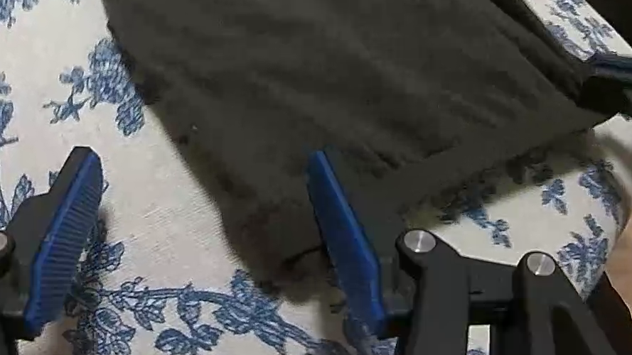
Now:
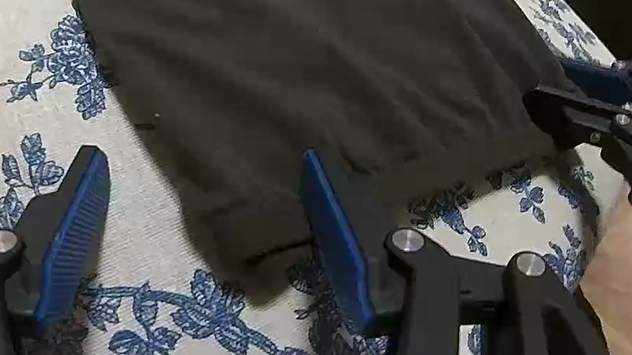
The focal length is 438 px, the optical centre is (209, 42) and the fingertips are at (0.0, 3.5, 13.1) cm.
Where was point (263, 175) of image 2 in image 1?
[293, 182]
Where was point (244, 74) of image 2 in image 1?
[272, 87]
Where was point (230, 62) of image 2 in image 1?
[258, 76]
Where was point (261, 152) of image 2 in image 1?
[291, 160]
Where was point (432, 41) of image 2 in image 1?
[450, 45]
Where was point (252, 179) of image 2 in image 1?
[283, 186]
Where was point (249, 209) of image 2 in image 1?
[282, 214]
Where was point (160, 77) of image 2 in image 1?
[193, 93]
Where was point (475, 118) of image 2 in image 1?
[495, 115]
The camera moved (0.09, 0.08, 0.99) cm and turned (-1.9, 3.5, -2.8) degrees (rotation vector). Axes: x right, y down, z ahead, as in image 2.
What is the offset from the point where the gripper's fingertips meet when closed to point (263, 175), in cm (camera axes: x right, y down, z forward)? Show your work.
Match in image 1: (293, 182)
Lens distortion: small
With the camera's turn undone = (293, 182) rotated by (1.9, -3.5, 2.8) degrees = (258, 168)
Shift in y = 168 − 175 = -7 px, too small to triangulate
Depth ≈ 12.4 cm
Right of the camera ≈ 1.6 cm
Down from the camera ≈ 3.9 cm
From the fingertips = (right, down, depth) − fingertips = (1.6, 3.9, 12.4) − (0.0, 3.5, 13.1) = (1.6, 0.4, -0.7) cm
Would the fingertips close on that exact spot? yes
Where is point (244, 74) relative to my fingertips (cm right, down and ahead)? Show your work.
Match in image 1: (272, 87)
Lens distortion: small
With the camera's turn undone = (272, 87) rotated by (1.9, -3.5, 2.8) degrees = (243, 74)
Shift in x = 243 − 244 = -1 px, too small to triangulate
Depth ≈ 14.3 cm
Right of the camera = (x − centre x) × depth ÷ focal length = (244 − 209) × 14.3 ÷ 438 = 1.1 cm
Down from the camera = (y − centre y) × depth ÷ focal length = (74 − 42) × 14.3 ÷ 438 = 1.0 cm
From the fingertips = (right, down, depth) − fingertips = (1.1, 1.0, 14.3) − (0.0, 3.5, 13.1) = (1.1, -2.5, 1.2) cm
Would the fingertips close on that exact spot? no
